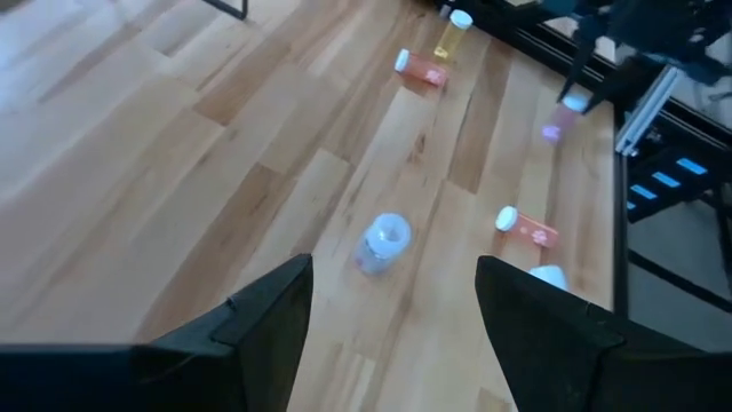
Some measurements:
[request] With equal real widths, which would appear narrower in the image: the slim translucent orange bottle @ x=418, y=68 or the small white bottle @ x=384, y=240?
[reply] The slim translucent orange bottle
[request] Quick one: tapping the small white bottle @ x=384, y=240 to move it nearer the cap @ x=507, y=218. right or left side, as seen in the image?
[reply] Left
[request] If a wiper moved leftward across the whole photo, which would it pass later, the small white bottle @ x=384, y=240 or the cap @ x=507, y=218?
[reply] The small white bottle
